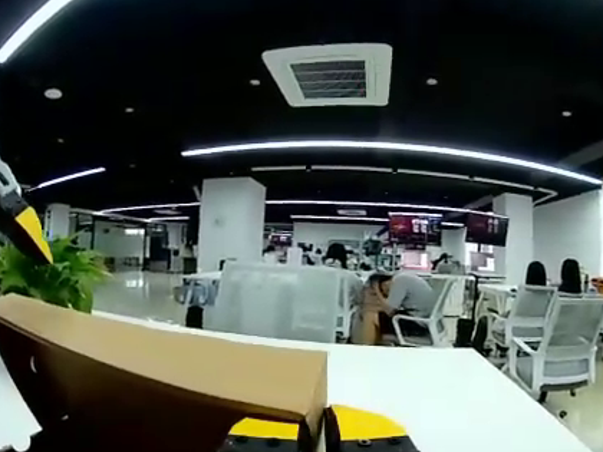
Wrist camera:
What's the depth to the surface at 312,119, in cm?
341 centimeters or so.
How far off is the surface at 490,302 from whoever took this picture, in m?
Its depth is about 3.11 meters.
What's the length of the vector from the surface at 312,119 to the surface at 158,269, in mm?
Just about 3403 millimeters.
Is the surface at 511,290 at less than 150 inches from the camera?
yes
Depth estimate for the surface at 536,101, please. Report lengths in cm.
Maybe 215 centimeters.
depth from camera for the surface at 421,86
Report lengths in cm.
Estimated at 251 centimeters.
